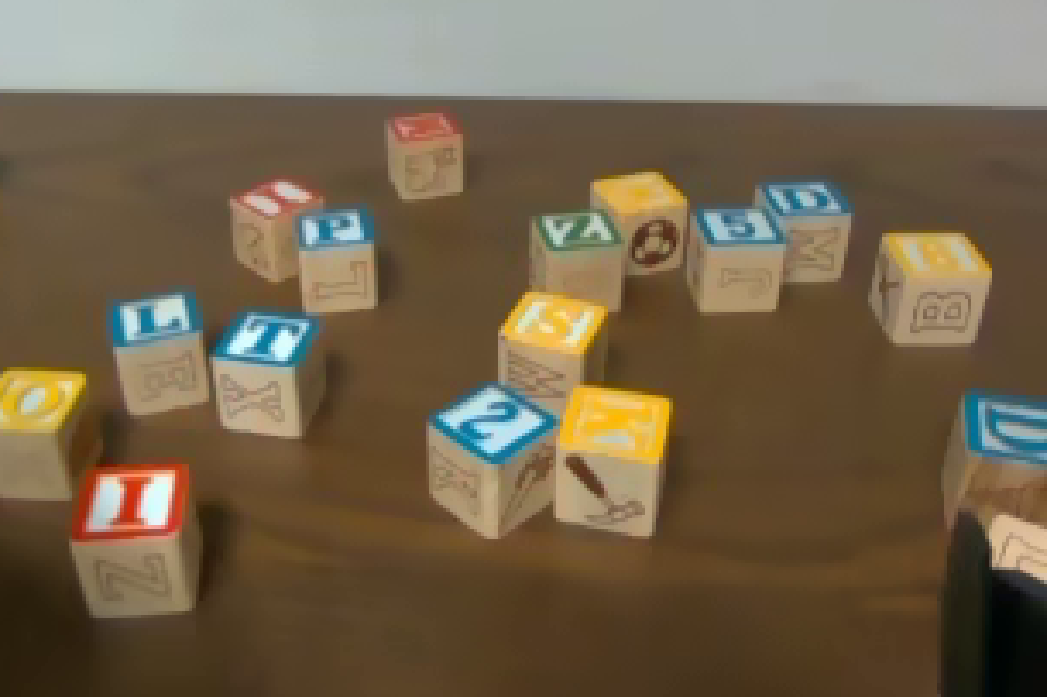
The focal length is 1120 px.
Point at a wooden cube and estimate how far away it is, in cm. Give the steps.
Location: (132, 540)
Opposite edges: (137, 465), (137, 616)
Span in the image = 616 - 465 = 151 px
Real span ≈ 4.2 cm
Distance = focal length · real span / span in the image = 1120 · 4.2 / 151 = 31.2 cm
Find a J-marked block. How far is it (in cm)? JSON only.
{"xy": [1017, 458], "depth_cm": 31.6}
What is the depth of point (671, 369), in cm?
40.0
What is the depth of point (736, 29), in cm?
57.3
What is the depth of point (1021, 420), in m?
0.329
